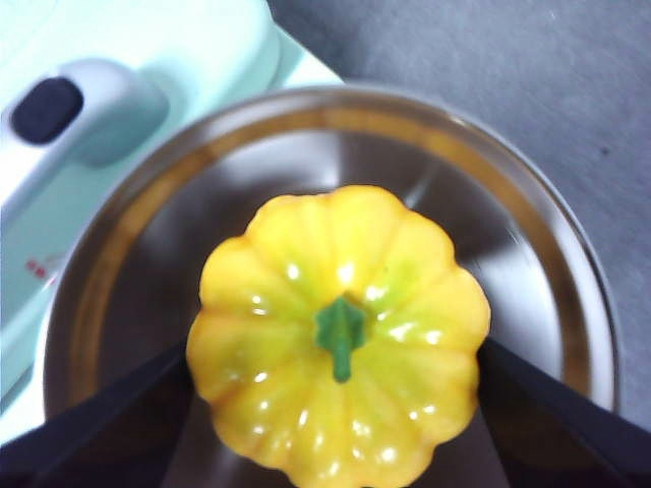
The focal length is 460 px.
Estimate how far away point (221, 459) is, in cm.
16.2
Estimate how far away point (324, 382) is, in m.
0.11
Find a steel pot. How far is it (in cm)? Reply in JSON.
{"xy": [570, 265], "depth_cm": 11.9}
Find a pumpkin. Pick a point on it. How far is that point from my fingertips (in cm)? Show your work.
Where the fingertips would meet: at (337, 352), depth ≈ 12.3 cm
Pumpkin: at (336, 334), depth ≈ 10.3 cm
Forward = object depth − fingertip depth = 10.3 − 12.3 = -2.0 cm
Right of the fingertips ≈ 0.0 cm
Down from the fingertips ≈ -0.9 cm
Total distance = √(forward² + right² + down²) = √((-2.0)² + 0.0² + (-0.9)²) = 2.2 cm
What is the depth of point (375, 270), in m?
0.11
